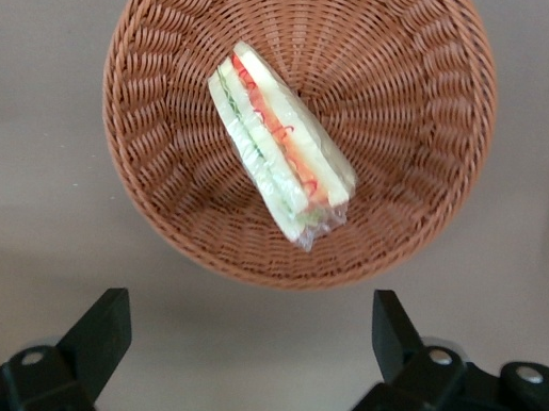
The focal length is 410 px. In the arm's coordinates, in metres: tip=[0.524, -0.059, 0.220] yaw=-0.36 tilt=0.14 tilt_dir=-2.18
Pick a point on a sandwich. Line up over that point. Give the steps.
Sandwich: pixel (280, 158)
Going straight down, the gripper lands at: (271, 194)
Offset right in the image ≈ 0.006 m
Offset up in the image ≈ 0.021 m
Image right, in the arm's axes = (cos(yaw), sin(yaw)) = (cos(-0.36), sin(-0.36)) = (0.936, -0.352)
Image up, in the arm's axes = (-sin(yaw), cos(yaw)) = (0.352, 0.936)
Move = offset right * image right + offset up * image up = 0.006 * (0.936, -0.352) + 0.021 * (0.352, 0.936) = (0.013, 0.018) m
Target = tip + move = (0.524, -0.059) + (0.013, 0.018) = (0.537, -0.041) m
Distance to move = sqrt(0.013^2 + 0.018^2) = 0.022 m
Already lined up (within 0.02 m)? 0.022 >= 0.02, so no
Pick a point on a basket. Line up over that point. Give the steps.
Basket: pixel (409, 62)
Going straight down, the gripper lands at: (271, 194)
Offset right in the image ≈ 0.107 m
Offset up in the image ≈ 0.076 m
Image right, in the arm's axes = (cos(yaw), sin(yaw)) = (cos(-0.36), sin(-0.36)) = (0.936, -0.352)
Image up, in the arm's axes = (-sin(yaw), cos(yaw)) = (0.352, 0.936)
Move = offset right * image right + offset up * image up = 0.107 * (0.936, -0.352) + 0.076 * (0.352, 0.936) = (0.127, 0.033) m
Target = tip + move = (0.524, -0.059) + (0.127, 0.033) = (0.651, -0.026) m
Distance to move = sqrt(0.127^2 + 0.033^2) = 0.131 m
Already lined up (within 0.02 m)? 0.131 >= 0.02, so no
